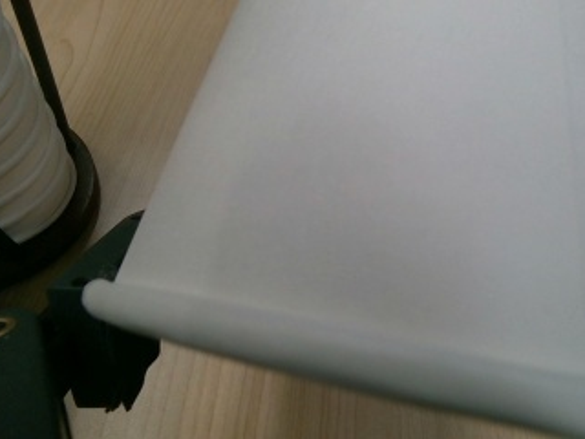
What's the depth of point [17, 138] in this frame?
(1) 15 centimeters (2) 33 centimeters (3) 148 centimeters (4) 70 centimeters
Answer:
(1) 15 centimeters
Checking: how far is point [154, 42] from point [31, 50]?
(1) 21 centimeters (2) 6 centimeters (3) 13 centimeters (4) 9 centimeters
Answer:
(3) 13 centimeters
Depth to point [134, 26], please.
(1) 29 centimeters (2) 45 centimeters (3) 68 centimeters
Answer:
(1) 29 centimeters
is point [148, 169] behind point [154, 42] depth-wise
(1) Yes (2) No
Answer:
(2) No
